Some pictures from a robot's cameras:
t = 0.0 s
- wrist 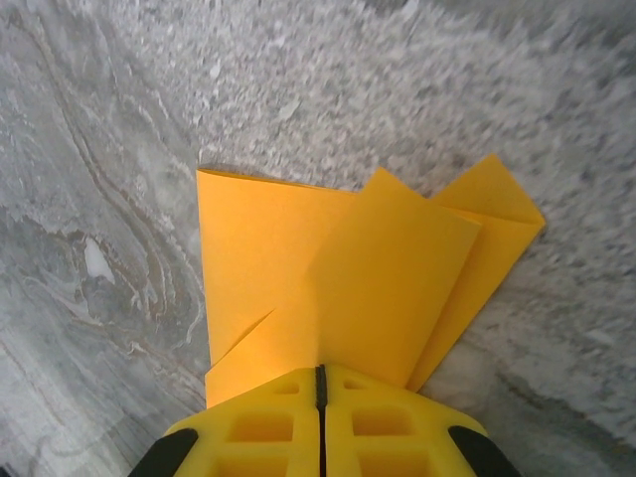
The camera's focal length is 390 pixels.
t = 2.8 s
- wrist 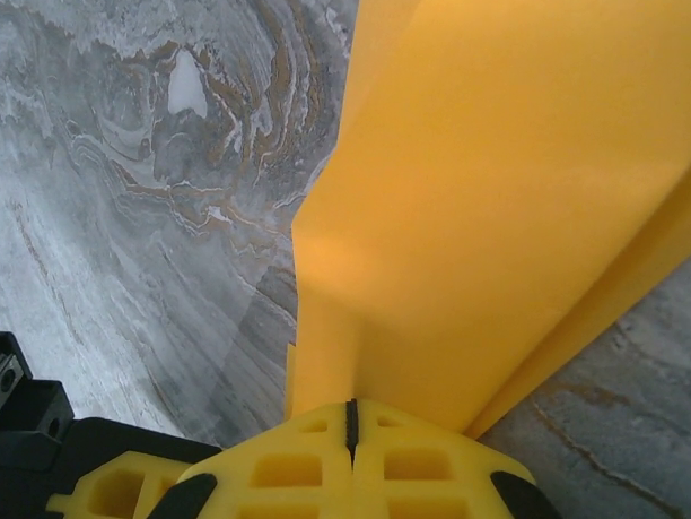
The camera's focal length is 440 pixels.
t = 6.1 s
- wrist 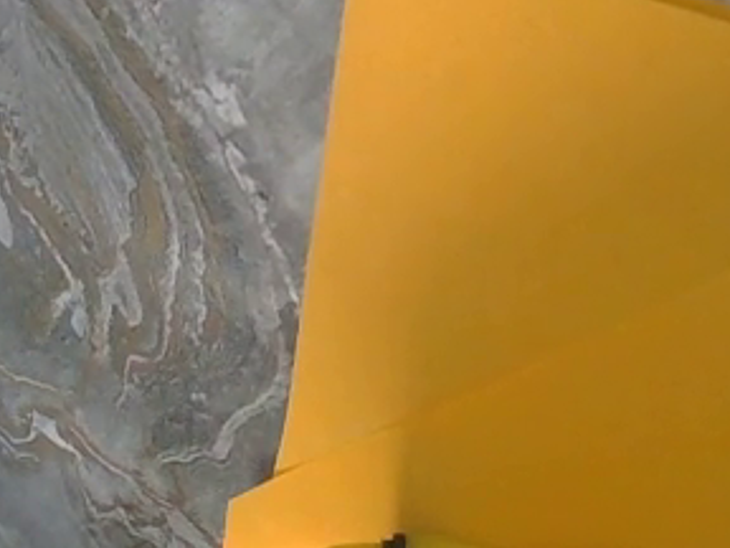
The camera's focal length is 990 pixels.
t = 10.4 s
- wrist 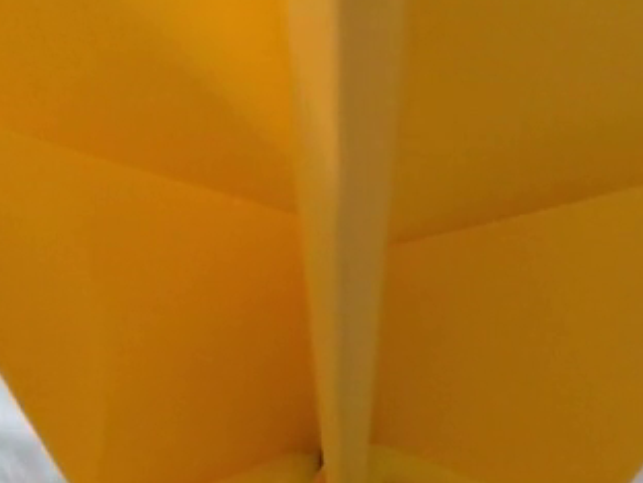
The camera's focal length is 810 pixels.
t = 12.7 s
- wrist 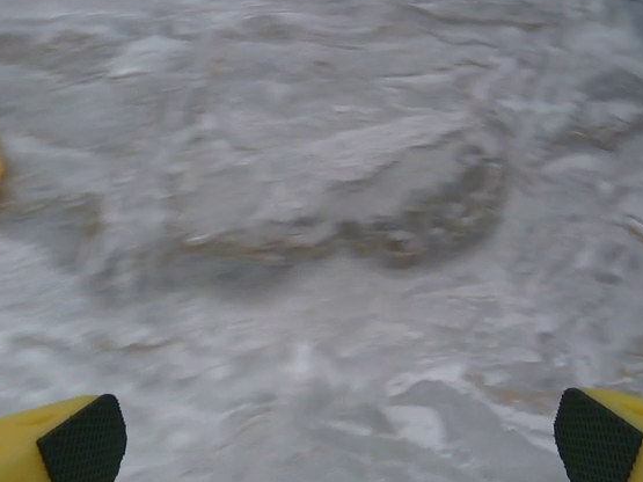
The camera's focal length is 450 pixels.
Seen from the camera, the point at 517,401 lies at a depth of 240 mm.
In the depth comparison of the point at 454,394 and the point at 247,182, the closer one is the point at 454,394.
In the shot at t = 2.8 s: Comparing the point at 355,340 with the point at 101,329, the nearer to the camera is the point at 355,340.
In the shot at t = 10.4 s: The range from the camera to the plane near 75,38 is 69 mm.
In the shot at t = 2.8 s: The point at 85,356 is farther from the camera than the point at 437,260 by 152 mm.
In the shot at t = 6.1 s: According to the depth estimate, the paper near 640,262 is 71 mm from the camera.
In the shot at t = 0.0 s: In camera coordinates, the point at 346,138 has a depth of 74 mm.
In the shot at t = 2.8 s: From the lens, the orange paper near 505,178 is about 64 mm away.
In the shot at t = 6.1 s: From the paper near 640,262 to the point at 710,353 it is 8 mm.
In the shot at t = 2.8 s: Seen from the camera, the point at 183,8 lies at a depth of 120 mm.
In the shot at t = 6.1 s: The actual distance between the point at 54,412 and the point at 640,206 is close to 96 mm.
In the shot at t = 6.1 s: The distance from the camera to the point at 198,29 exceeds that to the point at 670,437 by 24 mm.
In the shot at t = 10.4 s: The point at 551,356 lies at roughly 83 mm from the camera.
